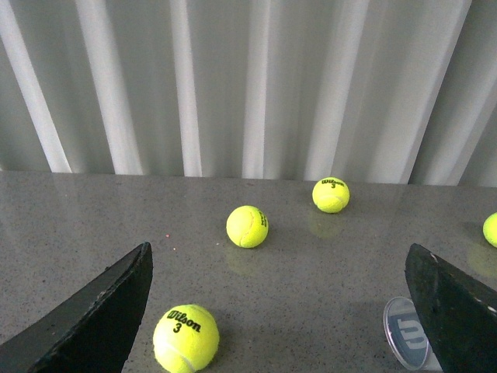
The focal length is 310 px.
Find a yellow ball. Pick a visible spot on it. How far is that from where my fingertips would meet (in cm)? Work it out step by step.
Where the fingertips would meet: at (275, 256), depth ≈ 10.2 cm
Yellow ball: at (187, 333), depth ≈ 30.5 cm
Ahead = object depth - fingertip depth = 30.5 - 10.2 = 20.3 cm
Right of the fingertips ≈ -6.9 cm
Down from the fingertips ≈ 12.0 cm
Straight-line distance = sqrt(ahead^2 + right^2 + down^2) = sqrt(20.3^2 + (-6.9)^2 + 12.0^2) = 24.6 cm
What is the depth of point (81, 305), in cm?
7.0
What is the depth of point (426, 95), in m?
0.60
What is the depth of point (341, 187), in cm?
57.8
